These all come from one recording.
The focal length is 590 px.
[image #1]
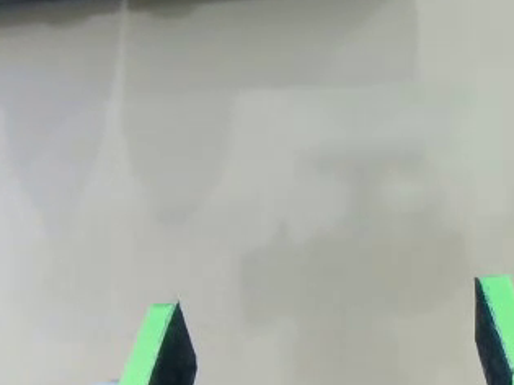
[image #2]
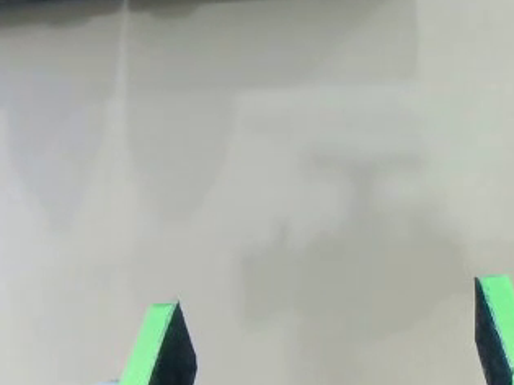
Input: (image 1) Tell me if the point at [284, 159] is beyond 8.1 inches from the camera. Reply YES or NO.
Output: YES
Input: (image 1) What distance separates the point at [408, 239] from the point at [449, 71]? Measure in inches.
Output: 5 inches
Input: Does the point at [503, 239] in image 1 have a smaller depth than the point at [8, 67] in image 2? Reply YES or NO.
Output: YES
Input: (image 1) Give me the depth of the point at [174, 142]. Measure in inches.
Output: 17 inches
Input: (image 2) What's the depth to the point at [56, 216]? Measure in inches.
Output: 18 inches
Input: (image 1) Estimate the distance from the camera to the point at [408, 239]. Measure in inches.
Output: 16 inches
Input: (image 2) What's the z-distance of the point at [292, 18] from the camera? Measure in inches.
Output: 17 inches
